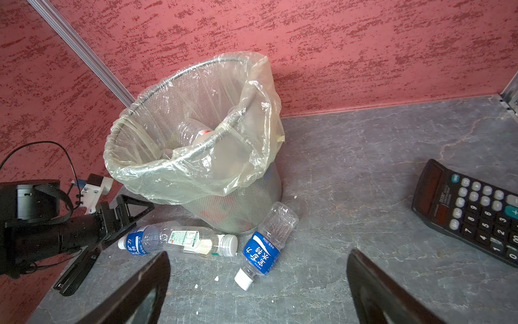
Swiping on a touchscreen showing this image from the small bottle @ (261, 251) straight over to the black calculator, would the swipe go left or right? Right.
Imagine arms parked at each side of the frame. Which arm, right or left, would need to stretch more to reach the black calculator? Left.
